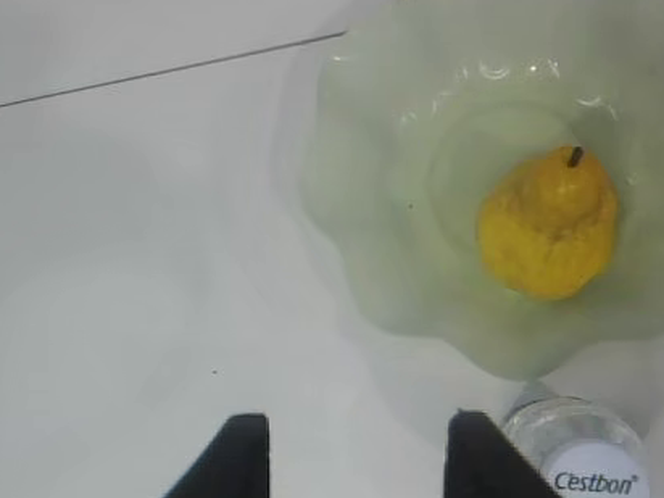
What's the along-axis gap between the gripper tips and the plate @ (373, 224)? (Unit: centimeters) 30.2 centimeters
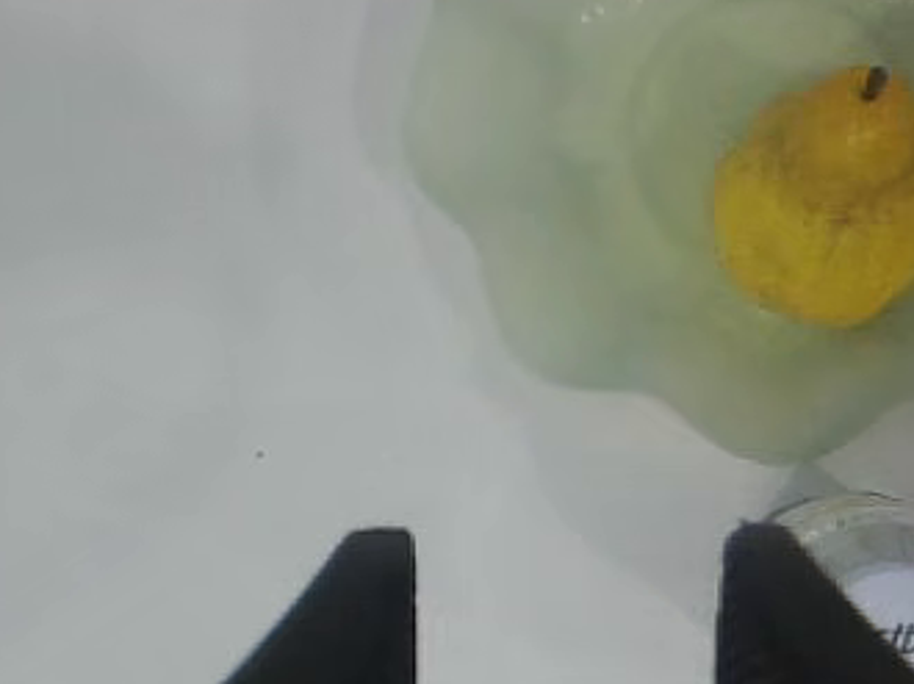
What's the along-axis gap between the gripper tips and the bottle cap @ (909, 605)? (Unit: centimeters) 10.3 centimeters
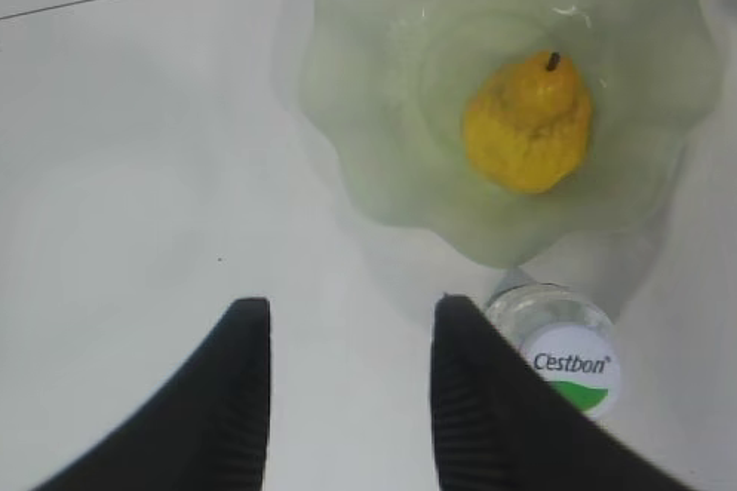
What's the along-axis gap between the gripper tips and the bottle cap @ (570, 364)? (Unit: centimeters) 9.7 centimeters
